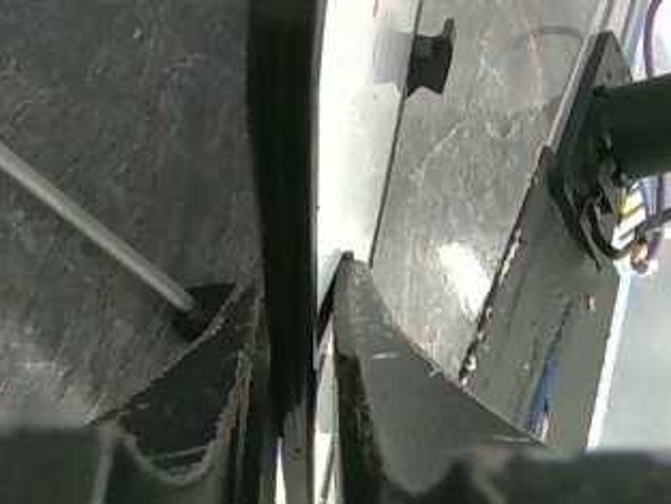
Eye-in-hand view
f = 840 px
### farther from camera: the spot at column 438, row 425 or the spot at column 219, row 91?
the spot at column 219, row 91

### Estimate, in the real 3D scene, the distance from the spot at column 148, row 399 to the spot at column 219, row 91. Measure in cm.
around 19.0cm

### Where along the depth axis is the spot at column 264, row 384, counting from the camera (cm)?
around 11.4cm

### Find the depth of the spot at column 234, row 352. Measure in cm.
around 11.0cm

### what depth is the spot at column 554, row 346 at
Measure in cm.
around 45.1cm

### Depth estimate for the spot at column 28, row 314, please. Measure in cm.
around 20.4cm

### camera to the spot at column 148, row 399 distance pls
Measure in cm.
around 9.3cm

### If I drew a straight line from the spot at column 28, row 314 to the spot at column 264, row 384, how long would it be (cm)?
around 11.0cm

